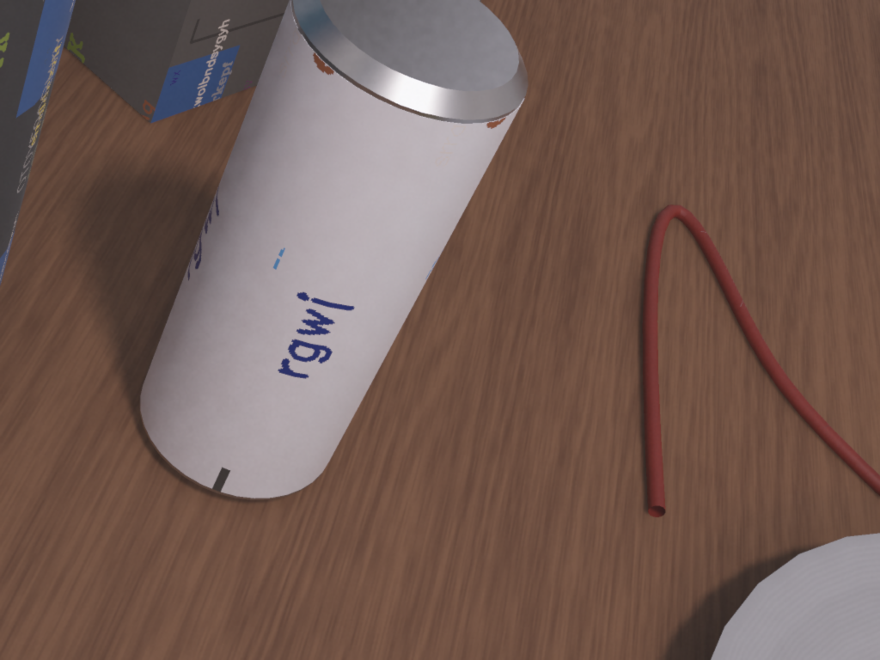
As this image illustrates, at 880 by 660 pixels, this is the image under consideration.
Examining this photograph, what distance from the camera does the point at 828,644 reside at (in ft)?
1.262

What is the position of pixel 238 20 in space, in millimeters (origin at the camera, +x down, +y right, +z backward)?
(-100, -65, -448)

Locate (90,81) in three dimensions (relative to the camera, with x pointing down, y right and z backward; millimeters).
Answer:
(-81, -114, -454)

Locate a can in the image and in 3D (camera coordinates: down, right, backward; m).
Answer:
(325, 233), at (-0.020, -0.024, -0.294)

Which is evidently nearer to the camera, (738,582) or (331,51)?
(331,51)

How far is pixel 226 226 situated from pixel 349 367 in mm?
44

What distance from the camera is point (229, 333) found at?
1.047ft

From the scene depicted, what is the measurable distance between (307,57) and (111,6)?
0.187 metres

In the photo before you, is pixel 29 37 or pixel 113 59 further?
pixel 113 59

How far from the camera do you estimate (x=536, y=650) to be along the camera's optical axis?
36.1 cm

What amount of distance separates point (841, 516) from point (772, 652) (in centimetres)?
9.5

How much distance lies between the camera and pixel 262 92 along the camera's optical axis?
29.3 centimetres

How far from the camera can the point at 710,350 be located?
0.485m

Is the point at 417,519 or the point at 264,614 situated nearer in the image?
the point at 264,614

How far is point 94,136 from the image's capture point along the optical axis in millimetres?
435

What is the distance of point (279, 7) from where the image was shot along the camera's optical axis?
46.3cm

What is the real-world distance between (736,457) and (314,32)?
0.770 ft

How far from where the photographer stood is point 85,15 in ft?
1.469
